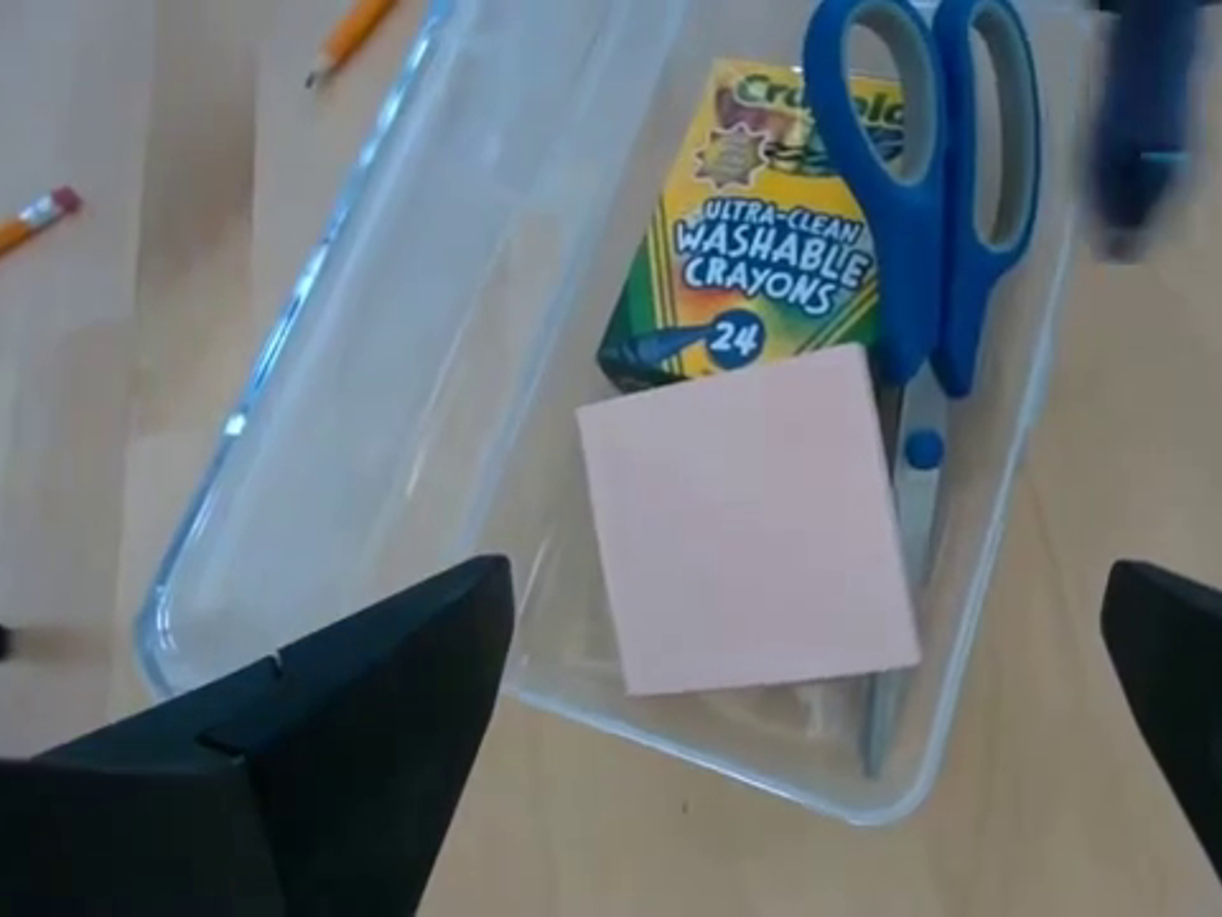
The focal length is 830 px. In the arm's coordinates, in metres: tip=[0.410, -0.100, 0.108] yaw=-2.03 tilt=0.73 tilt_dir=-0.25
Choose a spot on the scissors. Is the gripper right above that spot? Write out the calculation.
Scissors: pixel (945, 255)
Spot straight below the gripper: (845, 682)
Error right in the image ~ 0.030 m
Error up in the image ~ 0.099 m
Image right, in the arm's axes = (cos(yaw), sin(yaw)) = (cos(-2.03), sin(-2.03)) = (-0.443, -0.896)
Image up, in the arm's axes = (-sin(yaw), cos(yaw)) = (0.896, -0.443)
Move = error right * image right + error up * image up = 0.030 * (-0.443, -0.896) + 0.099 * (0.896, -0.443) = (0.075, -0.071) m
Target = tip + move = (0.410, -0.100) + (0.075, -0.071) = (0.485, -0.171) m
Length of the move = sqrt(0.075**2 + (-0.071)**2) = 0.103 m
Lined up (within 0.02 m)? 0.103 >= 0.02, so no
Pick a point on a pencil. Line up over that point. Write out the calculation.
Pencil: pixel (57, 202)
Spot straight below the gripper: (845, 682)
Error right in the image ~ -0.289 m
Error up in the image ~ 0.184 m
Image right, in the arm's axes = (cos(yaw), sin(yaw)) = (cos(-2.03), sin(-2.03)) = (-0.443, -0.896)
Image up, in the arm's axes = (-sin(yaw), cos(yaw)) = (0.896, -0.443)
Move = error right * image right + error up * image up = -0.289 * (-0.443, -0.896) + 0.184 * (0.896, -0.443) = (0.293, 0.177) m
Target = tip + move = (0.410, -0.100) + (0.293, 0.177) = (0.703, 0.077) m
Length of the move = sqrt(0.293**2 + 0.177**2) = 0.342 m
Lined up before moving (within 0.02 m)? 0.342 >= 0.02, so no
